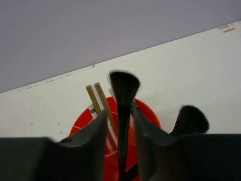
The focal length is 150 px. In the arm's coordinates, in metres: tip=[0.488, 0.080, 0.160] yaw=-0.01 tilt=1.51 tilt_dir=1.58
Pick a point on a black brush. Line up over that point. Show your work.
Black brush: pixel (123, 88)
Where the gripper would land: (145, 157)
Offset right in the picture ≈ 0.013 m (as if seen from straight overhead; perspective puts the point's pixel left of the landing spot)
Offset up in the picture ≈ 0.005 m
Picture right, in the arm's axes = (cos(yaw), sin(yaw)) = (cos(-0.01), sin(-0.01)) = (1.000, -0.010)
Picture up, in the arm's axes = (-sin(yaw), cos(yaw)) = (0.010, 1.000)
Move = offset right · picture right + offset up · picture up = 0.013 · (1.000, -0.010) + 0.005 · (0.010, 1.000) = (0.013, 0.005) m
New position = tip + move = (0.488, 0.080) + (0.013, 0.005) = (0.501, 0.085) m
Length of the move = √(0.013² + 0.005²) = 0.014 m
Lined up before moving (within 0.02 m)? 0.014 < 0.02, so yes
